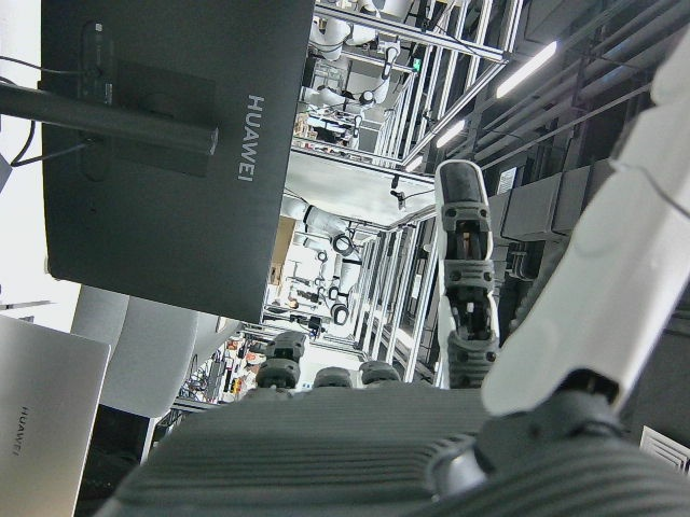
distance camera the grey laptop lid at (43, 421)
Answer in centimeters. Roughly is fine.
Close to 73 cm.
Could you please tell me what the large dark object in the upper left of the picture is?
It is the back of a Huawei monitor, mounted on a stand arm.
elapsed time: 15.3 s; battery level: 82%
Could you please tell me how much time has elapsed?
15.3 s
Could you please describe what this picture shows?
A robotic hand with grey and white fingers reaches into view in a workshop or lab, with the back of a Huawei monitor and a Huawei laptop on the left and white robot arms among metal frames in the background.
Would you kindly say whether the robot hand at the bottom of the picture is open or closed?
The hand looks open, with its fingers extended and the thumb held apart.
